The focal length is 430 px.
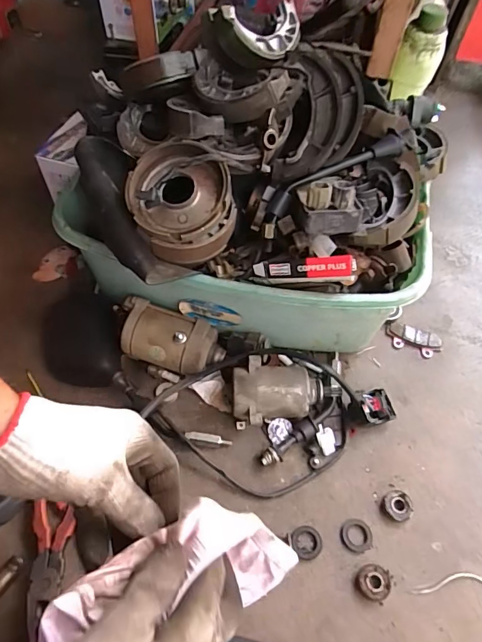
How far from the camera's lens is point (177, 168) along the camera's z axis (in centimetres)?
40.4

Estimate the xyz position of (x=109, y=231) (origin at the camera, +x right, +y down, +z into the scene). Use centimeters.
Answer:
(-13.6, -9.2, 44.1)

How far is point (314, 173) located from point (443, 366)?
327 mm

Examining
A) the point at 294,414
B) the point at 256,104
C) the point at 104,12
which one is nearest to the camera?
the point at 256,104

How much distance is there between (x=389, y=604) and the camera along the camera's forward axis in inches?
16.60

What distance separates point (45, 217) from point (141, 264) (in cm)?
40.0

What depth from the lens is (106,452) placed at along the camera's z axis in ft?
0.928

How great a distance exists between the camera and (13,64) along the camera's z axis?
39.40 inches

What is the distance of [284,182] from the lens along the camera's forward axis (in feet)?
1.390

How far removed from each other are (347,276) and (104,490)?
279 millimetres

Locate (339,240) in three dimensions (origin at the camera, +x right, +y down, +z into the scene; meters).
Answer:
(0.107, -0.088, 0.464)

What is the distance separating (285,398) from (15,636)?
344mm

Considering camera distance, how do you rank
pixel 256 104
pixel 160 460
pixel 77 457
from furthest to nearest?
pixel 256 104 > pixel 160 460 > pixel 77 457

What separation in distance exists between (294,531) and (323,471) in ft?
0.238

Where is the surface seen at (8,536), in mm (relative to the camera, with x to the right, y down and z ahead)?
(-241, 223, 444)

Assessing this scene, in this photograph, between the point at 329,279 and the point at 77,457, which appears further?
the point at 329,279

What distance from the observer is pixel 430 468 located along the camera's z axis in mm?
501

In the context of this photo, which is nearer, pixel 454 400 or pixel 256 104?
pixel 256 104

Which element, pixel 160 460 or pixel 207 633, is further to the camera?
pixel 160 460

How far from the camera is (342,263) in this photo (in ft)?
1.341

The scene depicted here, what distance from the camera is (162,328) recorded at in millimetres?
514

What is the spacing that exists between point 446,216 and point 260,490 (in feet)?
1.853

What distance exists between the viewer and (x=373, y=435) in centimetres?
52.4
